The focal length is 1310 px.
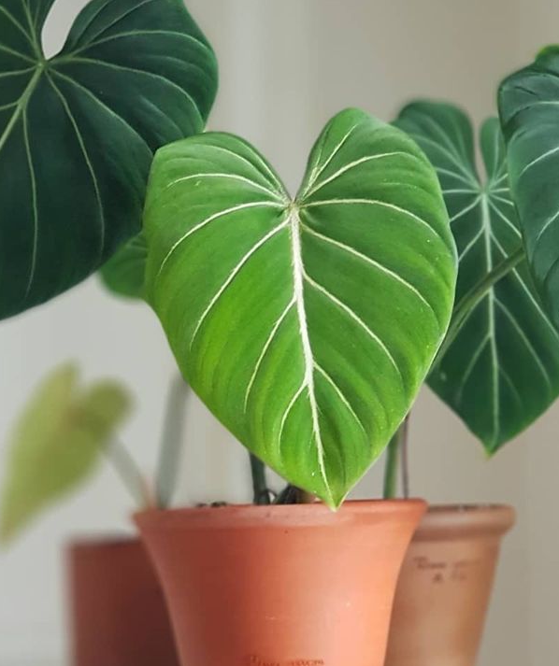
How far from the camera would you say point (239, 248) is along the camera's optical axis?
2.15 feet

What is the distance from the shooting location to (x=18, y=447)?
1388 millimetres

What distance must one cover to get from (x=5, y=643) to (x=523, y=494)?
3.01ft

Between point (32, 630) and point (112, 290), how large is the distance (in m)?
0.81

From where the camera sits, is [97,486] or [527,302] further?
[97,486]

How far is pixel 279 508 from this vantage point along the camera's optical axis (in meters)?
0.76

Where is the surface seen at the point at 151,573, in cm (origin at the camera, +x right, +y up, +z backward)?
(-12, -22, -121)

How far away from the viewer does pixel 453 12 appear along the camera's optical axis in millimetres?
1201

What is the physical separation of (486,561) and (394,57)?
1.86 ft

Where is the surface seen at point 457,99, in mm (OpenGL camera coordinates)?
(162, 213, -1214)

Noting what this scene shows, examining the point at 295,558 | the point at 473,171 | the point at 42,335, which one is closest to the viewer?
the point at 295,558

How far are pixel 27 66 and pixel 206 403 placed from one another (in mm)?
320

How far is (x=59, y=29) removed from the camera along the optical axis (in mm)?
1516

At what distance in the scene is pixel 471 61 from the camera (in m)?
1.19

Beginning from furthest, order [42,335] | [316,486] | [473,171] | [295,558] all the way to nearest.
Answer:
[42,335], [473,171], [295,558], [316,486]

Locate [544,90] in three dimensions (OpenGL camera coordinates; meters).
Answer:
(0.14, 0.13, -0.72)

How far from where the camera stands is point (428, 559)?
88 centimetres

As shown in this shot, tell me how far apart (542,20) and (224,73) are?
0.67 meters

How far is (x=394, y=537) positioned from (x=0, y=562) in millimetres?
1017

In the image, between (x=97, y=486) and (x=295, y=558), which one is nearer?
(x=295, y=558)

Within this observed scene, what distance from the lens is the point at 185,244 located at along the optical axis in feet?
2.15

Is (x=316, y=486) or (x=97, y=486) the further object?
(x=97, y=486)

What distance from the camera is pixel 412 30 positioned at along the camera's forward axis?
1258 mm
